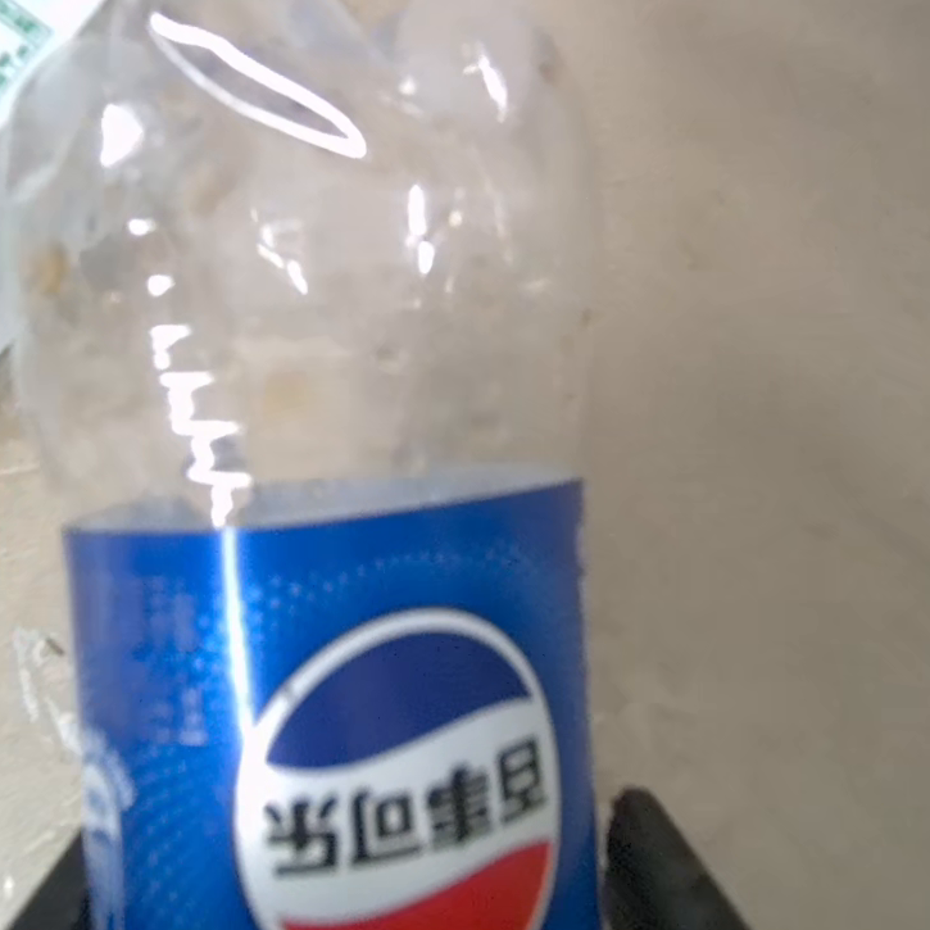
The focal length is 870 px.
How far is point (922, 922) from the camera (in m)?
0.135
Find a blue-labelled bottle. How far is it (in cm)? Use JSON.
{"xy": [409, 766], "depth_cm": 6.5}
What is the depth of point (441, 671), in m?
0.066
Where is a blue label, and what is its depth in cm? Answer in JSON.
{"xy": [332, 681], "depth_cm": 6.4}
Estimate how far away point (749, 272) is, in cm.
15.6
